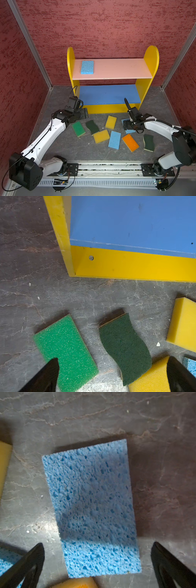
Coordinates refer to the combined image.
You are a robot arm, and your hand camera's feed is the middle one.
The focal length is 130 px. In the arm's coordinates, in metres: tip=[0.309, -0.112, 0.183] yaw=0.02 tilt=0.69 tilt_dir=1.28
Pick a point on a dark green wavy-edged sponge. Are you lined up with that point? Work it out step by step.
Dark green wavy-edged sponge: pixel (124, 348)
Going straight down, the gripper lands at: (92, 333)
Offset right in the image ≈ 0.059 m
Offset up in the image ≈ -0.024 m
Image right, in the arm's axes = (cos(yaw), sin(yaw)) = (cos(0.02), sin(0.02)) = (1.000, 0.020)
Image up, in the arm's axes = (-sin(yaw), cos(yaw)) = (-0.020, 1.000)
Move = offset right × image right + offset up × image up = 0.059 × (1.000, 0.020) + (-0.024) × (-0.020, 1.000) = (0.059, -0.023) m
Target = tip + move = (0.309, -0.112) + (0.059, -0.023) = (0.368, -0.135) m
Distance to move = √(0.059² + (-0.023)²) = 0.063 m
Lined up (within 0.02 m)? 0.063 ≥ 0.02, so no
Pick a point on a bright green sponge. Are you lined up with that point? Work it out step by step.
Bright green sponge: pixel (67, 353)
Going straight down, the gripper lands at: (92, 333)
Offset right in the image ≈ -0.044 m
Offset up in the image ≈ -0.029 m
Image right, in the arm's axes = (cos(yaw), sin(yaw)) = (cos(0.02), sin(0.02)) = (1.000, 0.020)
Image up, in the arm's axes = (-sin(yaw), cos(yaw)) = (-0.020, 1.000)
Move = offset right × image right + offset up × image up = -0.044 × (1.000, 0.020) + (-0.029) × (-0.020, 1.000) = (-0.043, -0.030) m
Target = tip + move = (0.309, -0.112) + (-0.043, -0.030) = (0.266, -0.142) m
Distance to move = √((-0.043)² + (-0.030)²) = 0.052 m
Lined up (within 0.02 m)? 0.052 ≥ 0.02, so no
